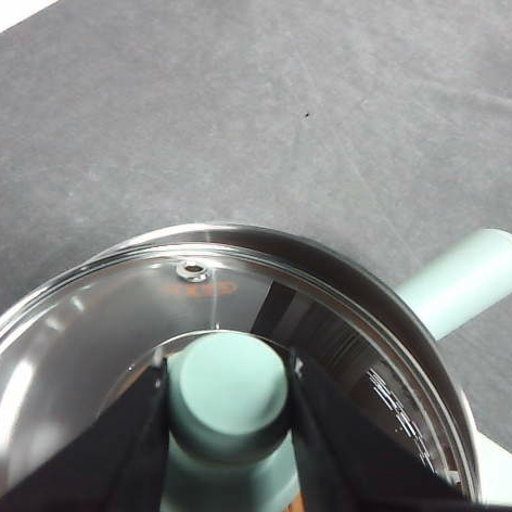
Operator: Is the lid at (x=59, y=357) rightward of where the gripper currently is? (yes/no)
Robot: No
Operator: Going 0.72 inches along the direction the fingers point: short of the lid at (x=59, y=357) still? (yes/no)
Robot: Yes
